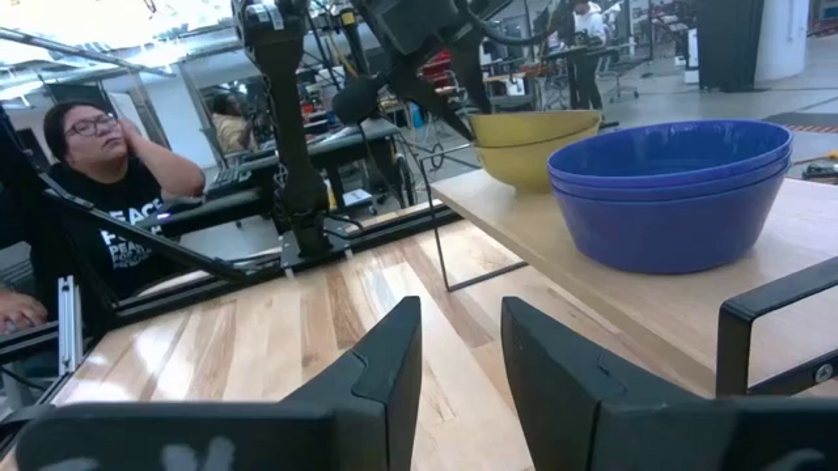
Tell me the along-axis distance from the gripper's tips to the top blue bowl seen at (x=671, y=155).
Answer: ~184 mm
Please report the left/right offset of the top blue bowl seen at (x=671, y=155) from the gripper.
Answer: right 154 mm
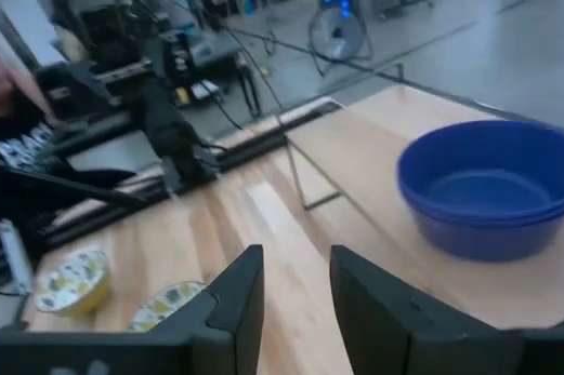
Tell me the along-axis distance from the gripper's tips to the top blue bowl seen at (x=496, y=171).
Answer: ~189 mm
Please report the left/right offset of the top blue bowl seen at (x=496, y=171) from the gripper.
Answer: right 187 mm
